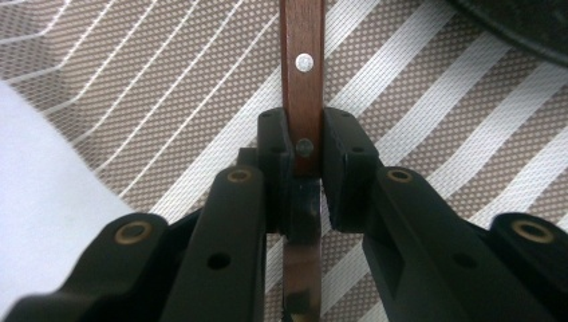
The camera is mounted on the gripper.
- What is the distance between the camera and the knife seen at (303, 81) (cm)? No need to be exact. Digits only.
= 9
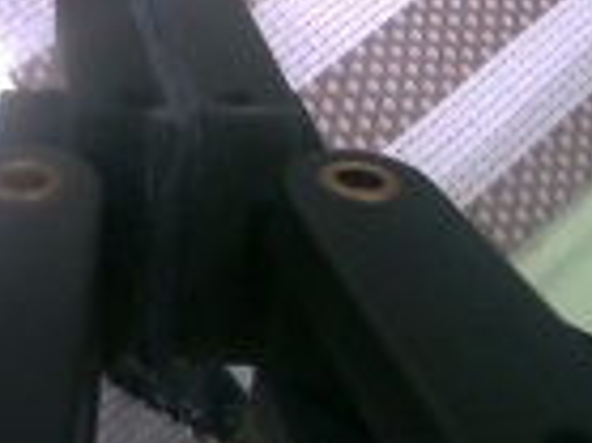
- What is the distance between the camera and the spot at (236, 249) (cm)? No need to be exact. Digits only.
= 9
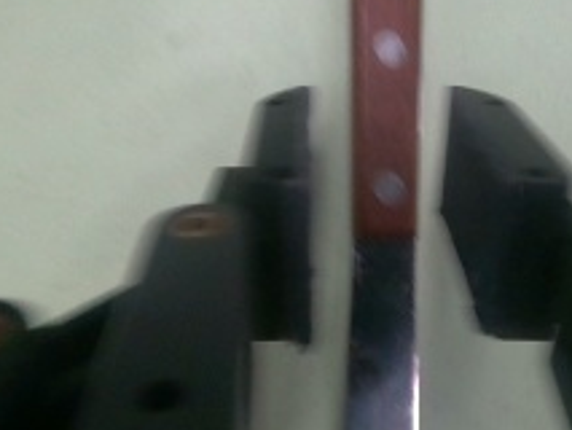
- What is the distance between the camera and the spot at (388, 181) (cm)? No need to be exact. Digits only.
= 11
